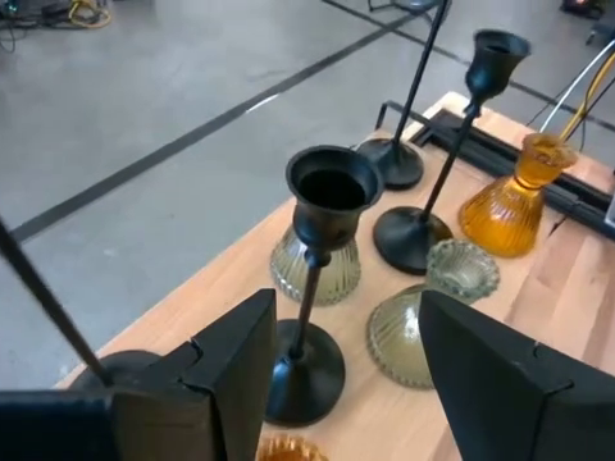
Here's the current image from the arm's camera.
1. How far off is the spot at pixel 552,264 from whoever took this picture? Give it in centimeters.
Around 53.7 cm.
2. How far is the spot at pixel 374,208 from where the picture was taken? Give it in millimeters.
Around 366 mm.
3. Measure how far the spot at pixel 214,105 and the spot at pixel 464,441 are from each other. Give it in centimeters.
Around 211.2 cm.
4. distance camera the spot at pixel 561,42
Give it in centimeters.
Around 297.0 cm.
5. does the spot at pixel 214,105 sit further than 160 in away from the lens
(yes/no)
No.
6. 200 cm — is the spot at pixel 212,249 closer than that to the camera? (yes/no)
Yes.
